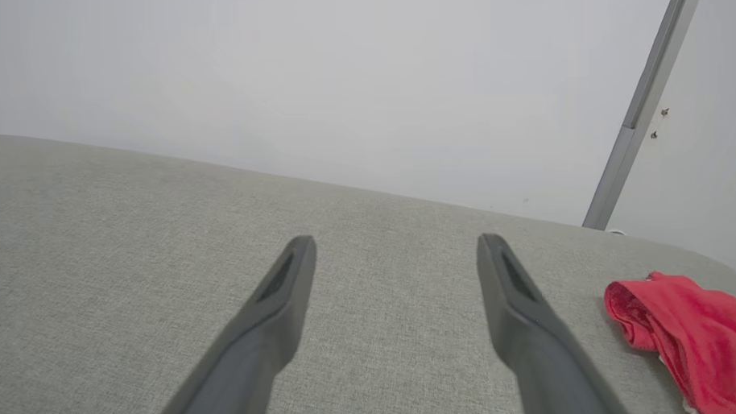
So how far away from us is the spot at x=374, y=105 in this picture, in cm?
~60.2 cm
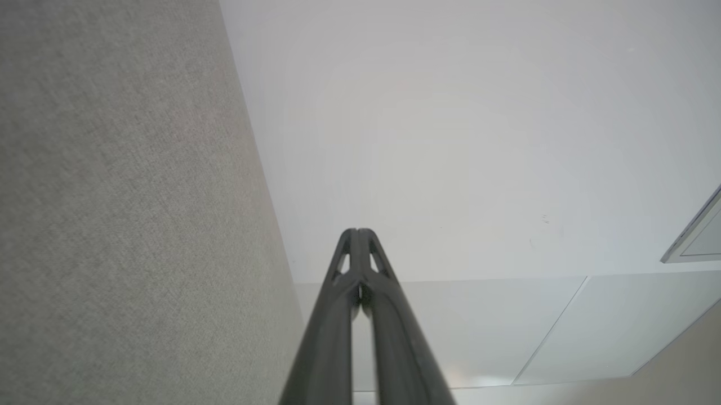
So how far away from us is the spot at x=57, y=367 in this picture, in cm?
~11.4 cm
